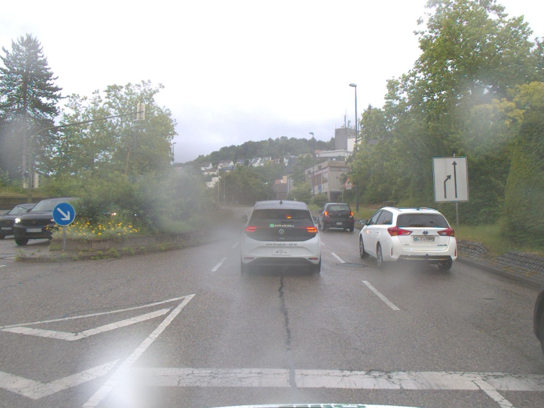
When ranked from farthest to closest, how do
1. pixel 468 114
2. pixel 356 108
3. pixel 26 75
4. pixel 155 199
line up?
pixel 26 75, pixel 356 108, pixel 468 114, pixel 155 199

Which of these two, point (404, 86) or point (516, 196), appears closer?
point (516, 196)

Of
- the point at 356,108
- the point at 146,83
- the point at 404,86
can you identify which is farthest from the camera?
the point at 146,83

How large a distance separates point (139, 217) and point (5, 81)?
50.6 metres

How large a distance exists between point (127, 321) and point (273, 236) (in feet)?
15.2

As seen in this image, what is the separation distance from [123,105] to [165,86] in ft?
18.4

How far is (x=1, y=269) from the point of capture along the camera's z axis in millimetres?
12360

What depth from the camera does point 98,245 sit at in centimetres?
1506

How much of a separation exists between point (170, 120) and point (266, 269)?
5879cm

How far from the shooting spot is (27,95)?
60.1 meters

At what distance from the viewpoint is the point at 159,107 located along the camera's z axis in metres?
75.5

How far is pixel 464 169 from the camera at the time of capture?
20.0m

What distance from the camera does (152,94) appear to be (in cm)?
6408

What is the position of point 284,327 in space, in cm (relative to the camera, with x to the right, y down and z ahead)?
(24, 237, 1106)

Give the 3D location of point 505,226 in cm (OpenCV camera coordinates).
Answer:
(703, 66, 1630)

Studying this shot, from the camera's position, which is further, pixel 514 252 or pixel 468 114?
pixel 468 114

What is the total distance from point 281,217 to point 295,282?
1283 mm

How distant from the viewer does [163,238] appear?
17.4 m

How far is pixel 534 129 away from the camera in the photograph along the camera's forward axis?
48.8 feet

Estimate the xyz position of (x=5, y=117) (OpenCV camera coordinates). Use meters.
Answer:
(-27.93, -8.68, 58.65)

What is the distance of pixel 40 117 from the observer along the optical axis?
61714 millimetres

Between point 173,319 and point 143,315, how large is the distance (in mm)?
458

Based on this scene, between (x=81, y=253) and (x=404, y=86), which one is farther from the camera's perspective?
(x=404, y=86)
